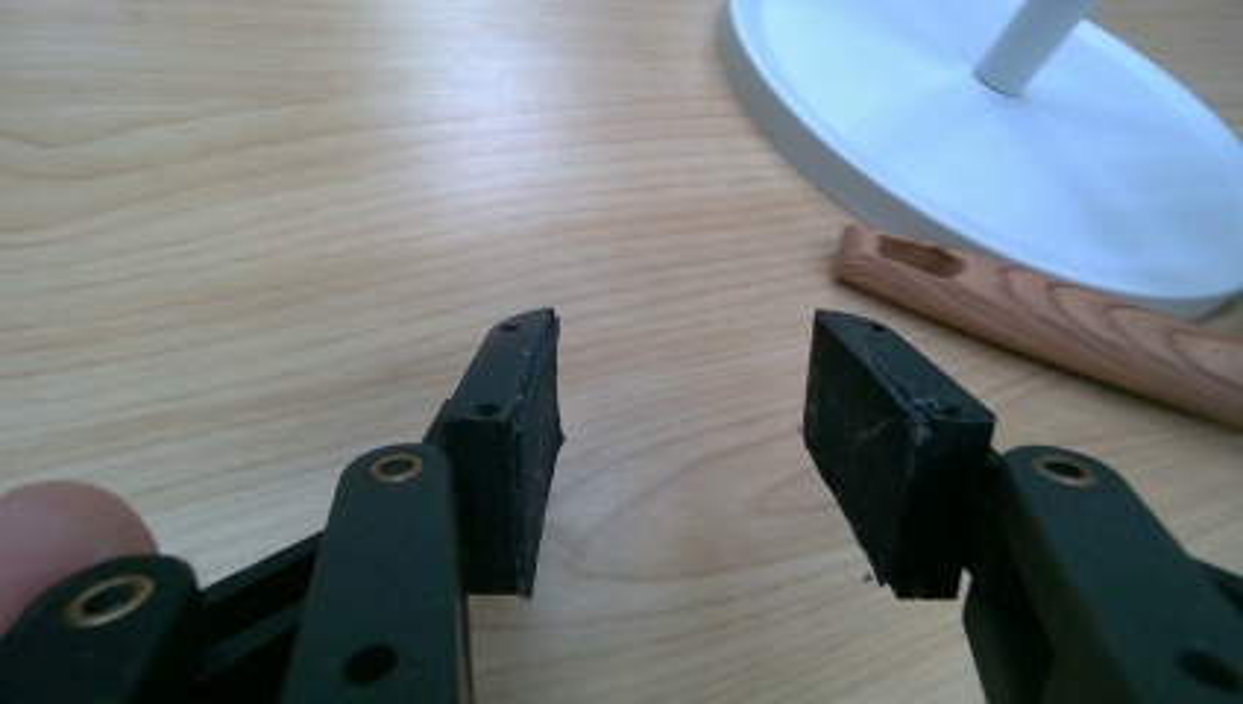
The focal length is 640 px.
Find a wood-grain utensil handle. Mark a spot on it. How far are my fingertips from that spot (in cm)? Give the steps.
Where the fingertips would meet: pixel (678, 363), depth ≈ 11.2 cm
Wood-grain utensil handle: pixel (1133, 347), depth ≈ 15.3 cm
Forward = object depth - fingertip depth = 15.3 - 11.2 = 4.1 cm
Right of the fingertips ≈ 11.4 cm
Down from the fingertips ≈ -0.3 cm
Distance = √(forward² + right² + down²) = √(4.1² + 11.4² + (-0.3)²) = 12.1 cm
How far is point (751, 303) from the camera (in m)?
0.15
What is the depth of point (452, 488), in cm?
6.8
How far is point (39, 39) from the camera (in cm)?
15.4
